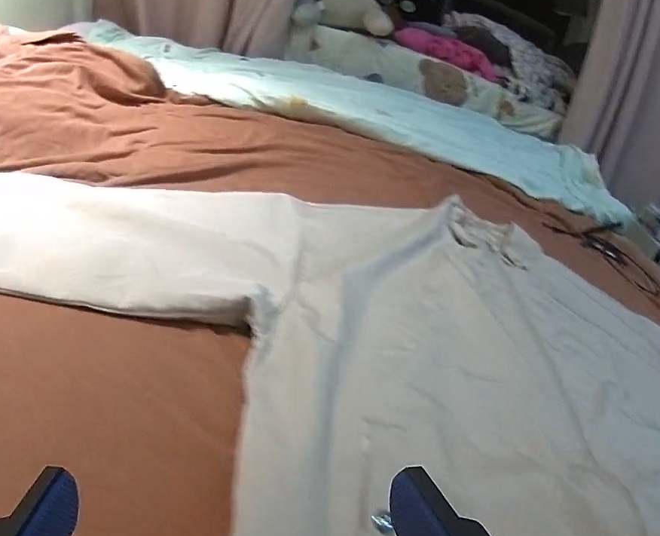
Which lies at the greater depth: the spot at 144,408 or the spot at 16,220?
Answer:
the spot at 16,220
Pick the nearer of the spot at 415,269 and the spot at 353,86.
Answer:
the spot at 415,269
Who is nearer to the camera, the spot at 365,1 or the spot at 450,454?
Answer:
the spot at 450,454
